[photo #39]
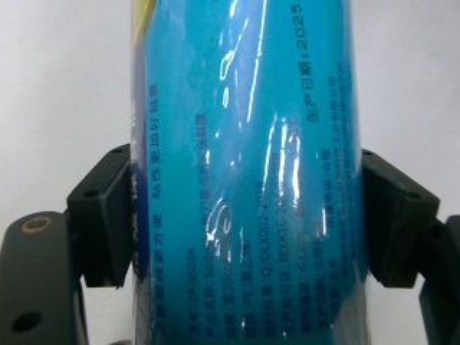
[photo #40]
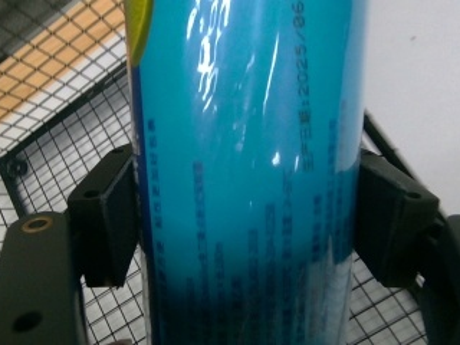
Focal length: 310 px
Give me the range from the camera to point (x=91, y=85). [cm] 23.8 centimeters
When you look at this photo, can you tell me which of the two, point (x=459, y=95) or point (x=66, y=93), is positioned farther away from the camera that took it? point (x=66, y=93)
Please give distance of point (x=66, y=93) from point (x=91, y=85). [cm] 1.9 centimeters
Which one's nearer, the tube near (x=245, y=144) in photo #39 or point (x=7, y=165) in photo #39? the tube near (x=245, y=144) in photo #39
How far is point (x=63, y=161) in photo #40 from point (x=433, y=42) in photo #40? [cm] 26.3 centimeters
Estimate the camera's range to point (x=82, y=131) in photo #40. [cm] 23.4 centimeters
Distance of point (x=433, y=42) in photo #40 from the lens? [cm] 19.2 centimeters
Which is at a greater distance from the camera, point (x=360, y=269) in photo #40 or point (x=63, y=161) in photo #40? point (x=63, y=161) in photo #40
